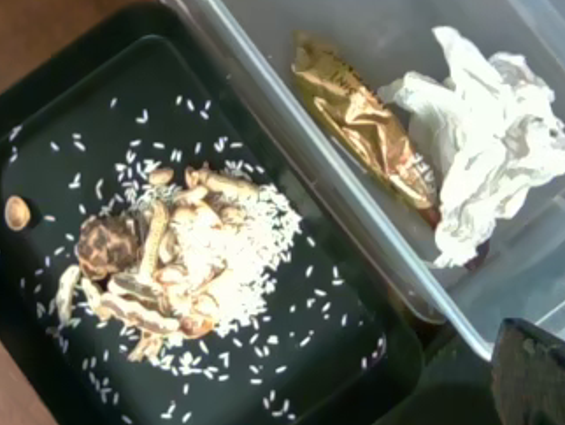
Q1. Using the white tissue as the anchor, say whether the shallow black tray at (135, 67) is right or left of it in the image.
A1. Left

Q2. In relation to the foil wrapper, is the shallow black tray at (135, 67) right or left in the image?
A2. Left

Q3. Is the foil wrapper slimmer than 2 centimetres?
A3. No

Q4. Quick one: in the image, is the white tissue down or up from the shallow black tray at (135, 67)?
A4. Down

